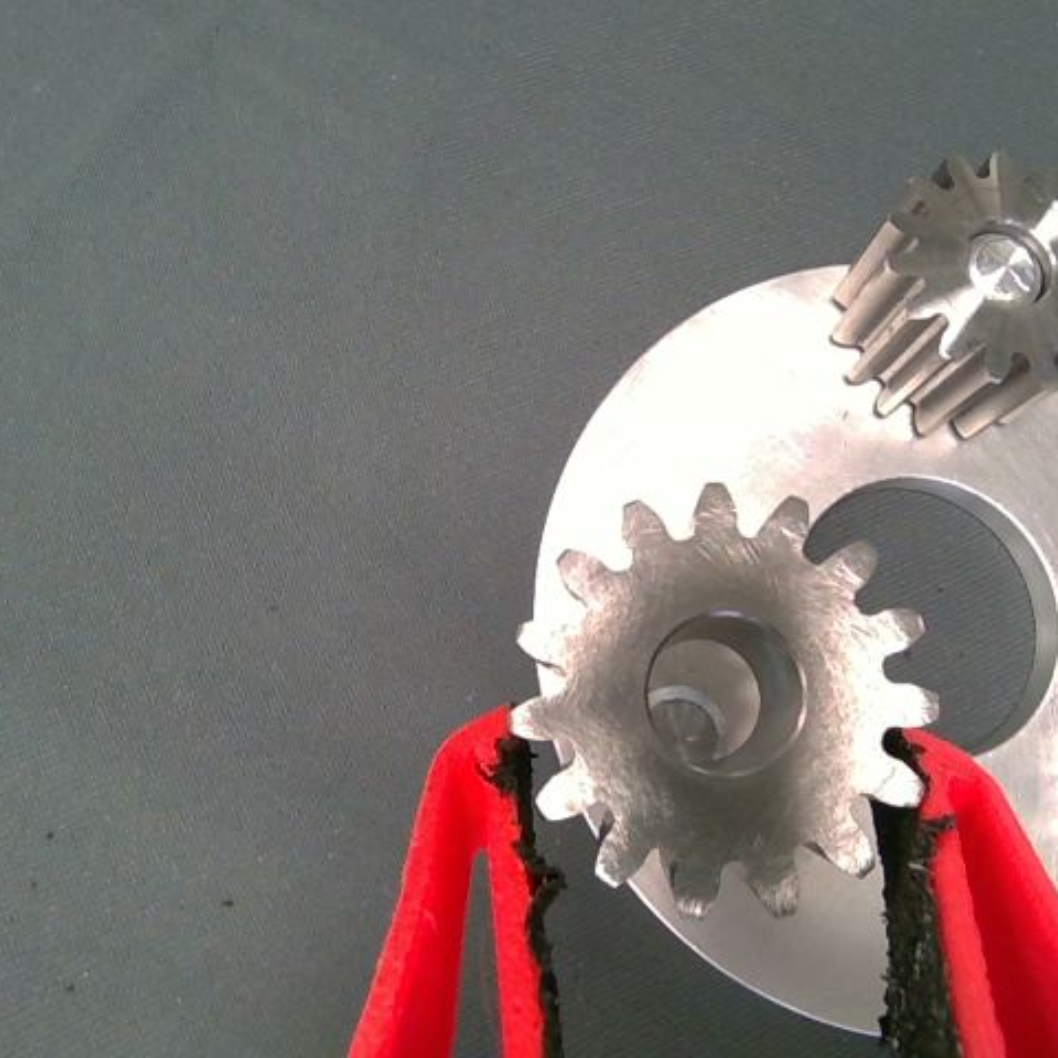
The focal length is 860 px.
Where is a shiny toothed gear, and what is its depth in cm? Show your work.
Position in the image: (688, 787)
Edges: (685, 913), (751, 536)
Apparent size = √((751 − 685)² + (913 − 536)²) = 383 px
True size ≈ 3.6 cm
Distance = focal length × true size ÷ apparent size = 860 × 3.6 ÷ 383 = 8.1 cm
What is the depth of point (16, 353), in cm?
14.5
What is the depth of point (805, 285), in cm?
15.7
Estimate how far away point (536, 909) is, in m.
0.07
